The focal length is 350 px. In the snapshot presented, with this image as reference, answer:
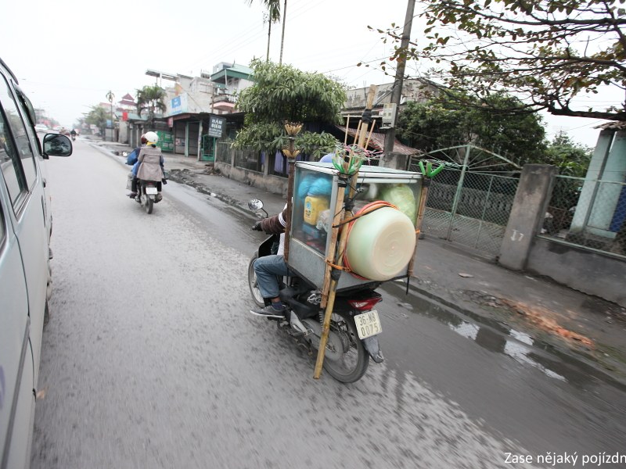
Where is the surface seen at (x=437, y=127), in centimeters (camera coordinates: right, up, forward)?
(448, 386, 1270)

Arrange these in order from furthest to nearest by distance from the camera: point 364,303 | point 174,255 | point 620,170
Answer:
point 620,170 > point 174,255 > point 364,303

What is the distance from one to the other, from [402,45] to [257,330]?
25.8ft

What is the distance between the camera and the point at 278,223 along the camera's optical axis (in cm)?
325

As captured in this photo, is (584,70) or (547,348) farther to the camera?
(584,70)

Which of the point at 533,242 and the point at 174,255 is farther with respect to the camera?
the point at 533,242

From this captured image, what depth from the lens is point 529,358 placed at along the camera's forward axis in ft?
11.5

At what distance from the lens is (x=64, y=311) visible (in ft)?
10.9

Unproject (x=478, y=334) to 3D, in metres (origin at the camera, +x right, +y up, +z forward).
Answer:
(1.84, -1.11, 3.91)

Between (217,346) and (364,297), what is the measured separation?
1304 mm

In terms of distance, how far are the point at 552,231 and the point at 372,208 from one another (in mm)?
5142

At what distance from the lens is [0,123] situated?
6.35ft

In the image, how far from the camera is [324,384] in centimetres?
270

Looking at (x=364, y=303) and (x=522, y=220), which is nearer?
(x=364, y=303)

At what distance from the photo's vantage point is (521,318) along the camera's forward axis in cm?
435

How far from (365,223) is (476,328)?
2584 millimetres

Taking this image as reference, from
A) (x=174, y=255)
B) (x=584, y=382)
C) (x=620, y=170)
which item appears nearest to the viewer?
(x=584, y=382)

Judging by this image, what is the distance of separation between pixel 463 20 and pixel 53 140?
20.2 ft

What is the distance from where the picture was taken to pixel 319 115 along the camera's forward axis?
408 inches

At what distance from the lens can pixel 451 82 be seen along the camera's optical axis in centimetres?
719

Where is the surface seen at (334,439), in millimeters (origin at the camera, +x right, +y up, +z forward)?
(133, -1270, 2189)

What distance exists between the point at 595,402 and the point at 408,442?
1874mm

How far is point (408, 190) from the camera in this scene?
275 centimetres
